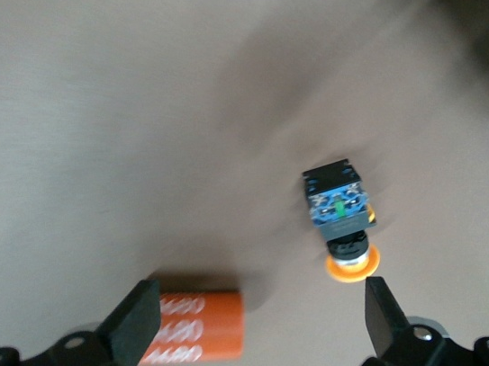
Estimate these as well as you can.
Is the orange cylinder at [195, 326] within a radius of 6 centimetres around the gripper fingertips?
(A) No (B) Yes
A
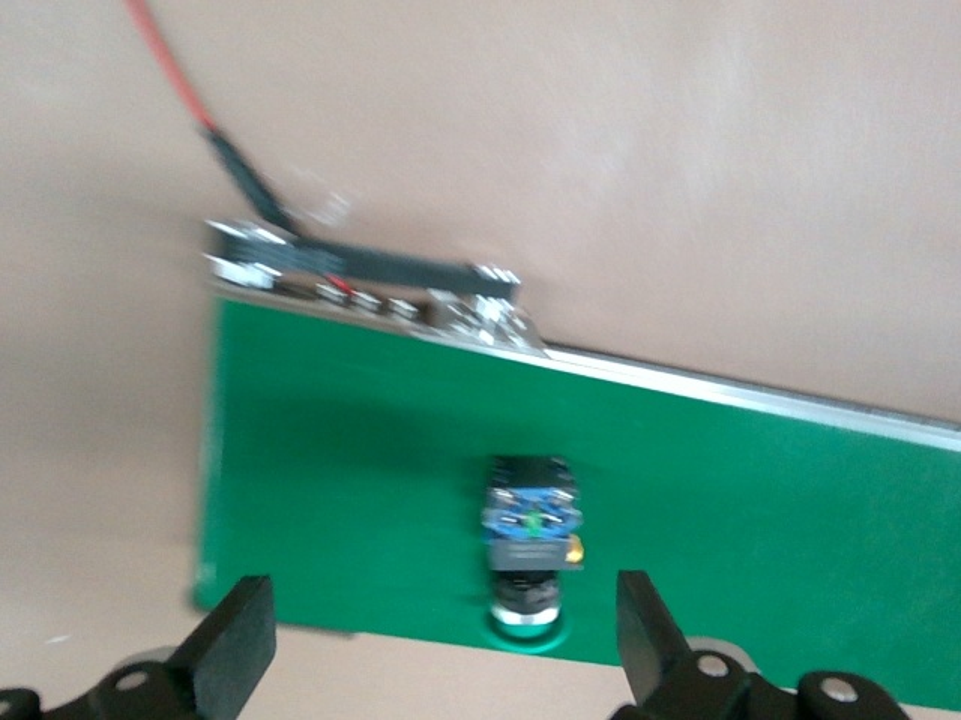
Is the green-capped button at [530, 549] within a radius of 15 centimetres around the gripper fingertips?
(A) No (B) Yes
B
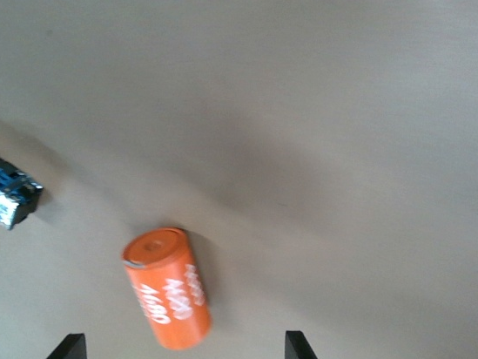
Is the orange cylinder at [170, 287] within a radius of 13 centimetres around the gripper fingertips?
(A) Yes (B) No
A
